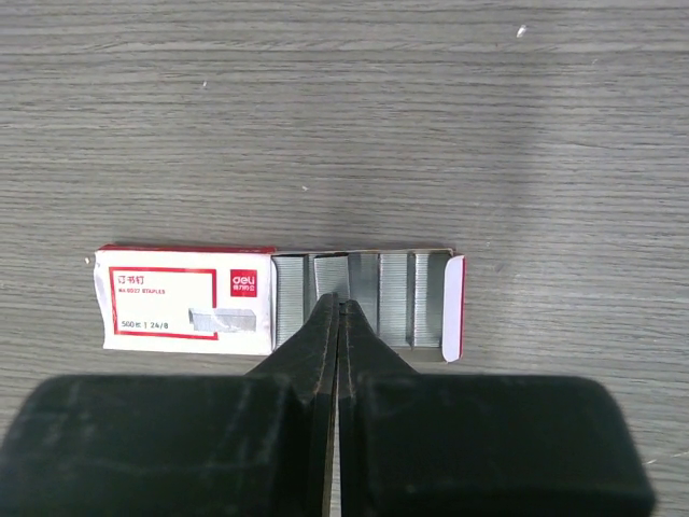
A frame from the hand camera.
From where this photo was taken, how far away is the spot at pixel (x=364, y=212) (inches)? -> 6.1 in
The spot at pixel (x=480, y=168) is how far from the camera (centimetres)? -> 14.9 cm
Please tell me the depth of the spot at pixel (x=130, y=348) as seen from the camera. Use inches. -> 6.3 in
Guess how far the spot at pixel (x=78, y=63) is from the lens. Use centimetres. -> 15.9 cm
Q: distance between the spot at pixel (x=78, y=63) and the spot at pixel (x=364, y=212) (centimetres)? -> 12.3 cm
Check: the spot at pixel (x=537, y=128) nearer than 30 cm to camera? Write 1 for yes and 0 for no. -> 1
